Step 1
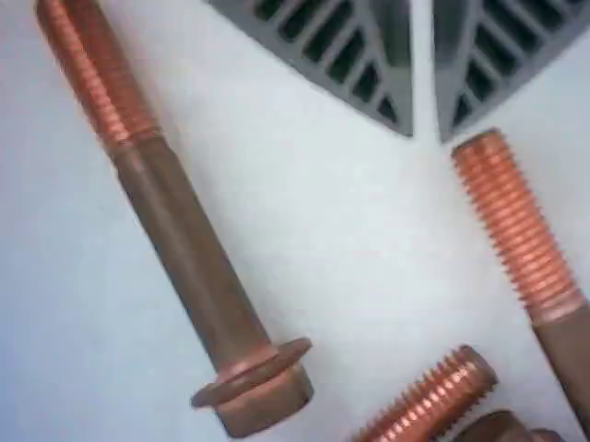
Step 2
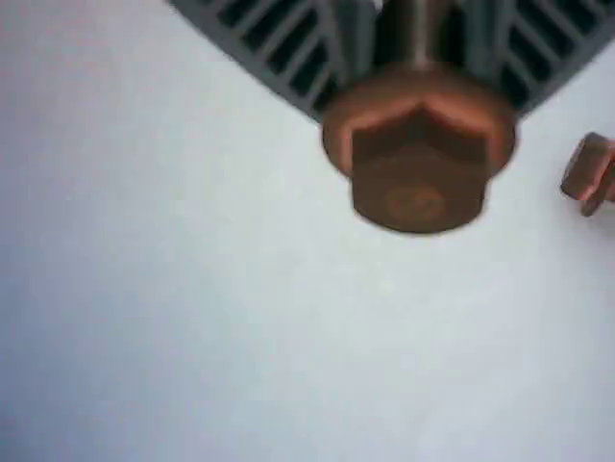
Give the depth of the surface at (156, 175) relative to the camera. 214 millimeters
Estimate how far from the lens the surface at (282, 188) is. 215 millimeters
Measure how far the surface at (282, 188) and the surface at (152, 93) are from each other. 73 millimeters
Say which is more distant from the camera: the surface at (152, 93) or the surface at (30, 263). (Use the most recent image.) the surface at (30, 263)
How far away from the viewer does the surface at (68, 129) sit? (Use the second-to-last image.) 146 millimeters
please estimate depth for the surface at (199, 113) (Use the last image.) 202 millimeters
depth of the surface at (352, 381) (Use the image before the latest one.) 150 millimeters
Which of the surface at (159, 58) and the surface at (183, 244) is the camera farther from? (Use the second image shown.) the surface at (183, 244)
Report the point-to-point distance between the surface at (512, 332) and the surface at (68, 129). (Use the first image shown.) 177 millimeters
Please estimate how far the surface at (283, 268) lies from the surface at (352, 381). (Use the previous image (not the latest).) 47 millimeters
